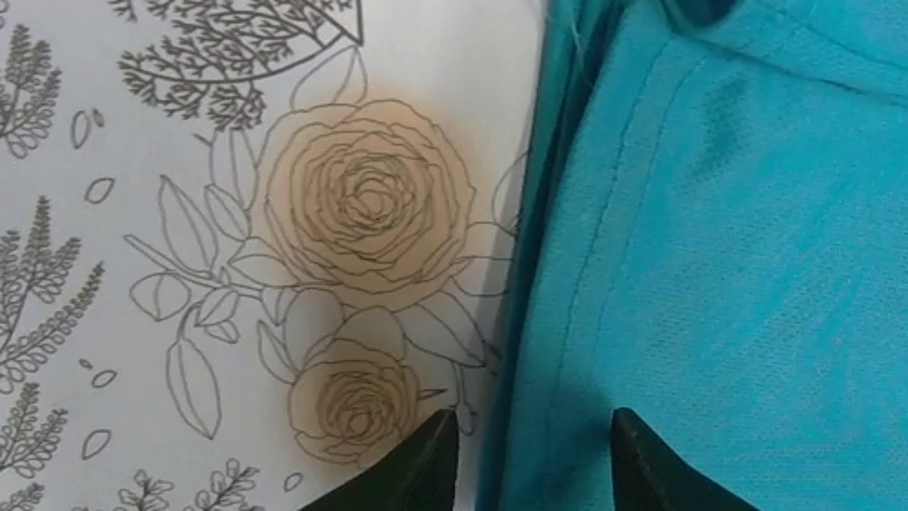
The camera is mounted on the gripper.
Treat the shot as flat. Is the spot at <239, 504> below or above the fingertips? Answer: Below.
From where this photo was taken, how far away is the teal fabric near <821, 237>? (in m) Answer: Approx. 0.160 m.
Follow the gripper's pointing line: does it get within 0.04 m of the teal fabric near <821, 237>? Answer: No.
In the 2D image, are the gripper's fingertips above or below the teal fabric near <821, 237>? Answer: Below.
